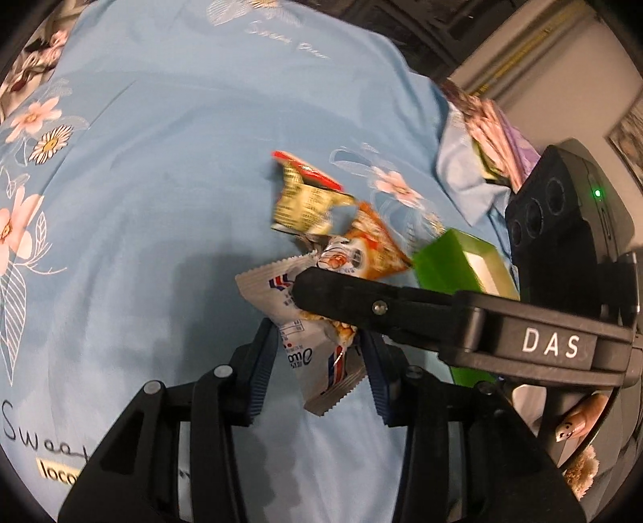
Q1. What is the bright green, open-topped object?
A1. A small box

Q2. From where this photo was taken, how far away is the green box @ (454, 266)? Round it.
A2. about 26 cm

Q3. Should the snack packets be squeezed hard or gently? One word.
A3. Gently

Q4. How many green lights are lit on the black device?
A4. One

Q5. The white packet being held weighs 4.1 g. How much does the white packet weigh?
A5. The white packet weighs 4.1 g.

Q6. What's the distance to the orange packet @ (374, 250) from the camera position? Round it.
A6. about 22 cm

